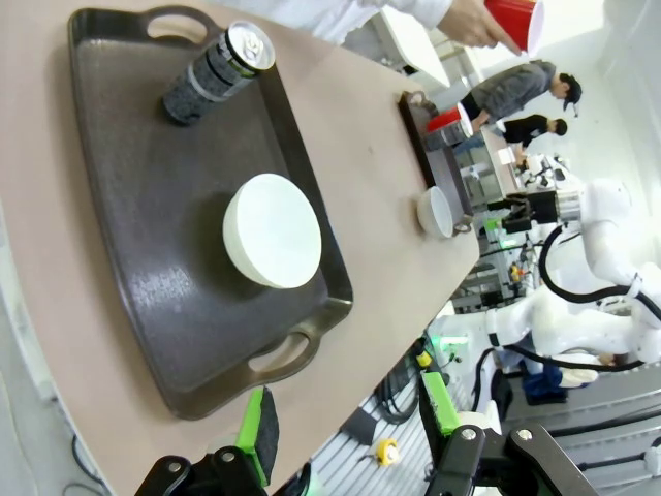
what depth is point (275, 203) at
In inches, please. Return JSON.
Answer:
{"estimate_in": 14.2}
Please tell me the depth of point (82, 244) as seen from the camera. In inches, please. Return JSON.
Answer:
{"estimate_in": 10.2}
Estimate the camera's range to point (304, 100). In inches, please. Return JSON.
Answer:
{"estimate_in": 22.3}
